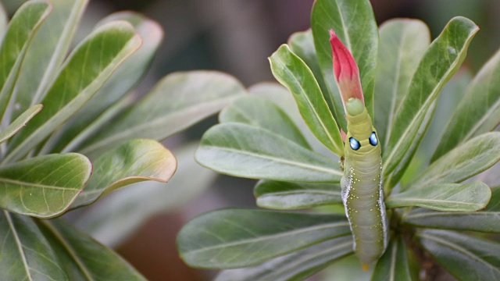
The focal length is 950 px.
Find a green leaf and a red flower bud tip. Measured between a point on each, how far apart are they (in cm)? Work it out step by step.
Green leaf: pixel (252, 236), depth ≈ 42.0 cm
Red flower bud tip: pixel (345, 70), depth ≈ 31.8 cm
Difference in the image plane ≈ 7.3 cm
Depth difference = 42.0 − 31.8 = 10.2 cm
Total distance = √(difference in the image plane² + depth difference²) = √(7.3² + 10.2²) = 12.5 cm
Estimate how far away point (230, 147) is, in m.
0.402
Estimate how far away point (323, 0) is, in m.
0.401
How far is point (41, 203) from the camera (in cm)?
38.0
